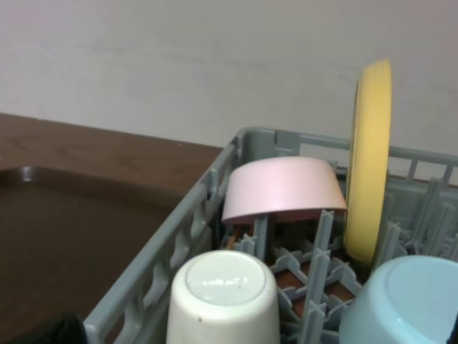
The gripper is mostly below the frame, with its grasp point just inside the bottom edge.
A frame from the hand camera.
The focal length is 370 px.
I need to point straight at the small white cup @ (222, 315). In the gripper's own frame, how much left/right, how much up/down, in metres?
left 0.019 m and down 0.055 m
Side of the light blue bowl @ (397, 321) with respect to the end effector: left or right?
right
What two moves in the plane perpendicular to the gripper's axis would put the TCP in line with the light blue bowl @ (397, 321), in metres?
right 0.075 m and down 0.073 m
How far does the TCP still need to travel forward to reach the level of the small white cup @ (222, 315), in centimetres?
7.2 cm
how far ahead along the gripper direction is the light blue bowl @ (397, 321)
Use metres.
0.088 m
